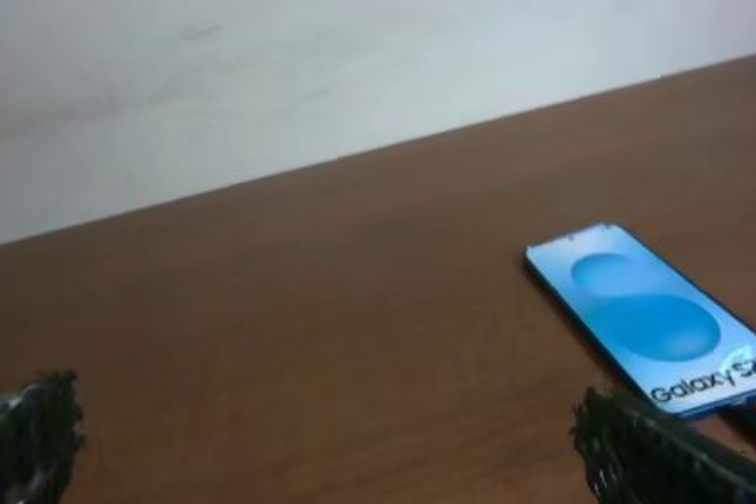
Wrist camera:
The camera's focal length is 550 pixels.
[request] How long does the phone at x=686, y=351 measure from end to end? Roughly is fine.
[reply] roughly 6 in
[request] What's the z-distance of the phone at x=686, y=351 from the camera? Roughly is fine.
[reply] roughly 11 in
